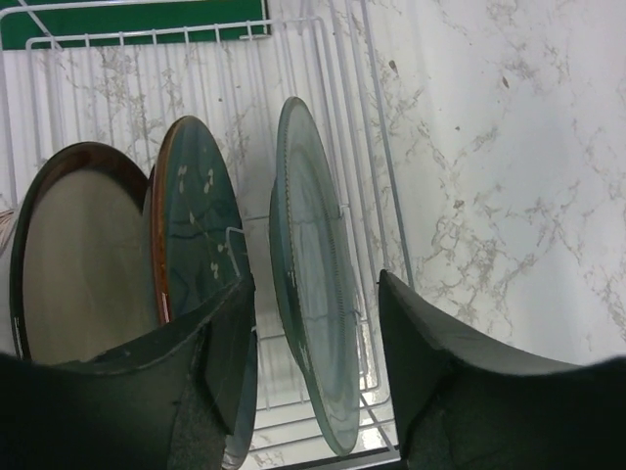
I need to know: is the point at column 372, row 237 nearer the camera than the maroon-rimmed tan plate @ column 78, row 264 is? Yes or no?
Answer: no
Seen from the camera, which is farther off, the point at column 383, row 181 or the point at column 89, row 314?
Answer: the point at column 383, row 181
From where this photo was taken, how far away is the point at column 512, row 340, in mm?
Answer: about 394mm
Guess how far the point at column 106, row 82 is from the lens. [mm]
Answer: about 368mm
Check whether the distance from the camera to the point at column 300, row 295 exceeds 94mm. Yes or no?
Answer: yes
